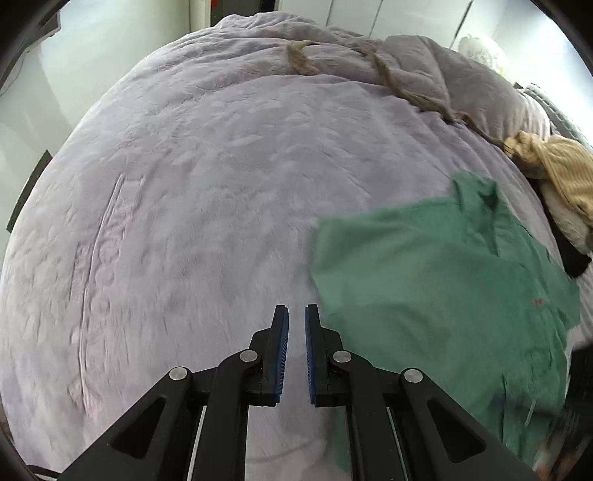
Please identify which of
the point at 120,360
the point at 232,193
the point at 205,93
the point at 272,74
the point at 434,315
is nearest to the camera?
the point at 120,360

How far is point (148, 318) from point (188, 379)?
0.113 m

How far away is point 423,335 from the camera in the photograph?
156 mm

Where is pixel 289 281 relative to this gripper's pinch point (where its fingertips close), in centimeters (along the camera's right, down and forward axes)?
(-0.6, -1.2, 4.7)

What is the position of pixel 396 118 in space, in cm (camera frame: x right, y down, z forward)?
(17.7, -23.7, 33.0)

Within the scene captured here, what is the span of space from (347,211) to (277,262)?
8.6 centimetres

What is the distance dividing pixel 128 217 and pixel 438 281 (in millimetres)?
298

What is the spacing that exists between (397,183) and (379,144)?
0.071 meters

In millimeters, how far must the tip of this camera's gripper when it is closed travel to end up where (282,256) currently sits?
63

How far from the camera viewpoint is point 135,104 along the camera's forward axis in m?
0.247

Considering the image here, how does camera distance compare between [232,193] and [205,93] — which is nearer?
[232,193]

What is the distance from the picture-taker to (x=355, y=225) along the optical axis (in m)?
0.191

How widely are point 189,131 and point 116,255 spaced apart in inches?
6.70

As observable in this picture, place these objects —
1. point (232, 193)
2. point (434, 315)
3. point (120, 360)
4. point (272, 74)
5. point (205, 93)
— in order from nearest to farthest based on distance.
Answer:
point (120, 360)
point (434, 315)
point (232, 193)
point (205, 93)
point (272, 74)

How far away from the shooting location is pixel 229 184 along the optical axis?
20.5cm

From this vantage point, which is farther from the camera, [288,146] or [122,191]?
[288,146]

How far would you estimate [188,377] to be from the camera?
63 mm

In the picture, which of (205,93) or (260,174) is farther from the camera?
(205,93)

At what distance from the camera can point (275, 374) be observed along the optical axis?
0.236 feet

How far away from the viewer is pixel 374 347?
147 mm

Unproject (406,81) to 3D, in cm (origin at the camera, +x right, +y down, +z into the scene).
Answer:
(25.8, -40.4, 38.4)

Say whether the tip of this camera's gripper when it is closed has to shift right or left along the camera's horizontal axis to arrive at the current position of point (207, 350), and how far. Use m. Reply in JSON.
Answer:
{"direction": "left", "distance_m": 0.064}

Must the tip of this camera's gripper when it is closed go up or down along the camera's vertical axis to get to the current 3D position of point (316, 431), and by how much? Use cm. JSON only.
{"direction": "down", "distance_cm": 9.9}

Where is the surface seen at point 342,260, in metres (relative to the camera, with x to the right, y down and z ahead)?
(0.037, 0.007, 0.183)

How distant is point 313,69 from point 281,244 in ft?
1.352

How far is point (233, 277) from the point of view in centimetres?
17.0

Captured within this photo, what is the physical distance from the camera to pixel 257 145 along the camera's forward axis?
23.3 cm
